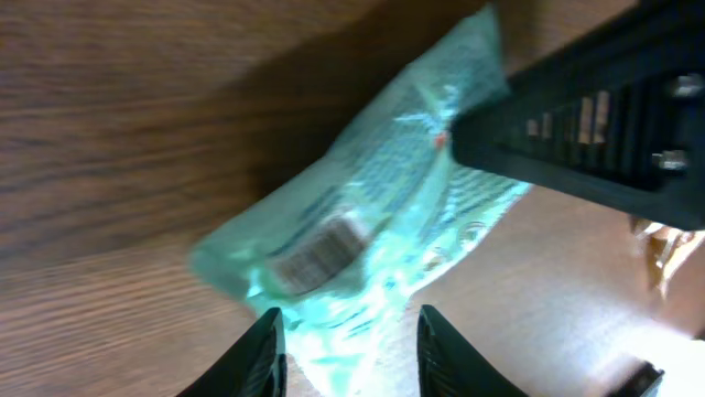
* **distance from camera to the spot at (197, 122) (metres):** 0.102
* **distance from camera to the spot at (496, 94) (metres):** 0.125
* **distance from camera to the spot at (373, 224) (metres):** 0.107
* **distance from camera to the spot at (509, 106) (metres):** 0.121
